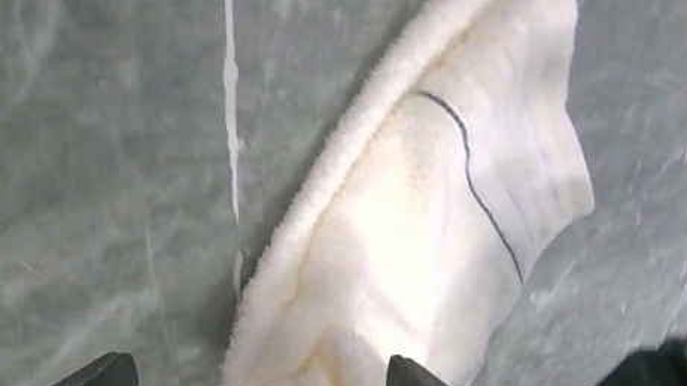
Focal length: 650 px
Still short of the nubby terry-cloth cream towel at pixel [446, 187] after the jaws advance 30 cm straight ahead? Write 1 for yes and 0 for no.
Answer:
0
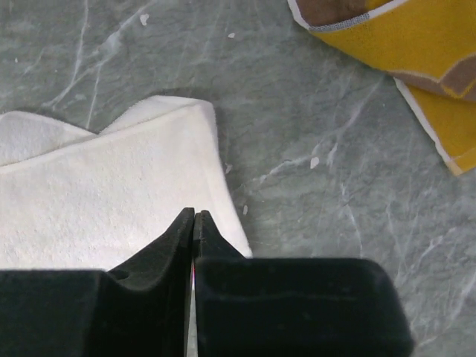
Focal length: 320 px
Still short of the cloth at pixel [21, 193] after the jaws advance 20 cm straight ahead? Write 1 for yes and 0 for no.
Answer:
0
